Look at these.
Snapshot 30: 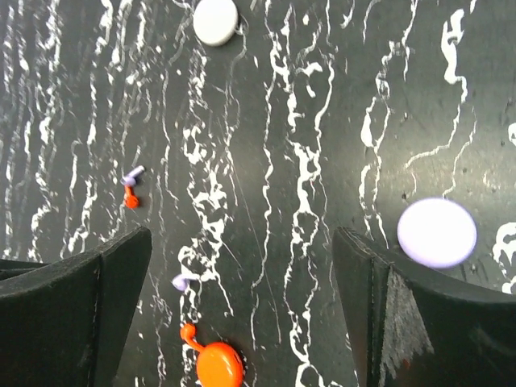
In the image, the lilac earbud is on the left.
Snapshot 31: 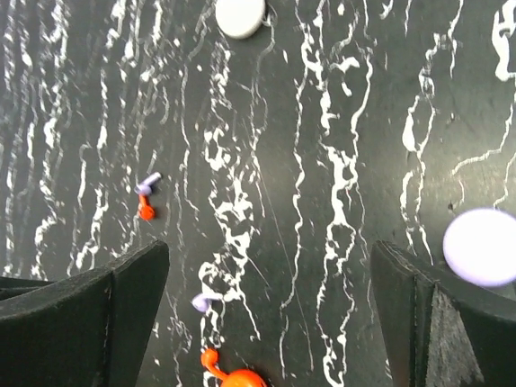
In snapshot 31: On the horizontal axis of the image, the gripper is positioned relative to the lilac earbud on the right.
